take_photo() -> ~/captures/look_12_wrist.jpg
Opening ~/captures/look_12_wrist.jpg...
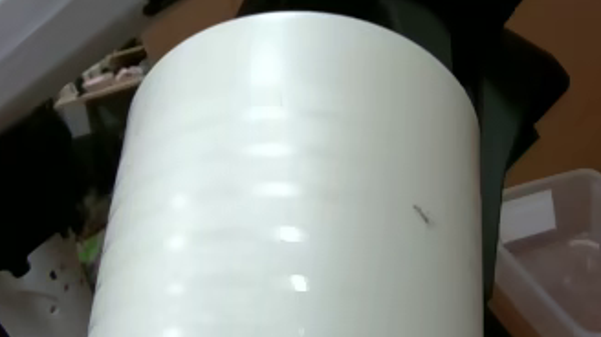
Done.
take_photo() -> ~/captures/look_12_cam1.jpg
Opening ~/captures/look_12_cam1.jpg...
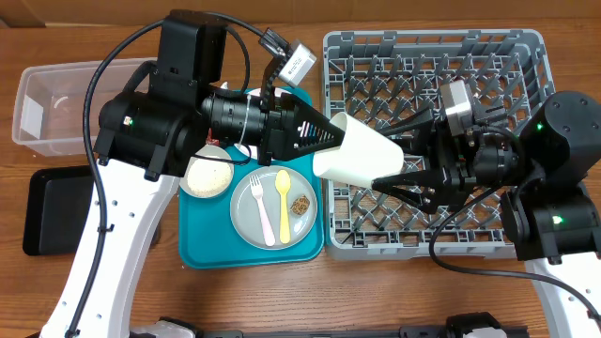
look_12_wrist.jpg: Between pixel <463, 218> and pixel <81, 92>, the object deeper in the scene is pixel <81, 92>.
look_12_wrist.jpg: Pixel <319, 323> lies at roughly 73mm from the camera.
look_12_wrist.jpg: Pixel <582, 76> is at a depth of 989mm.
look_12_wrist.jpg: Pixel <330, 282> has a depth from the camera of 76mm.
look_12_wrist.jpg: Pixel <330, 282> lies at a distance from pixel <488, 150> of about 72mm.
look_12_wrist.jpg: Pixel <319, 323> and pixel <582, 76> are 1036mm apart.
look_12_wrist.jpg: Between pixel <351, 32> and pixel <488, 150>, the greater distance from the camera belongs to pixel <488, 150>.
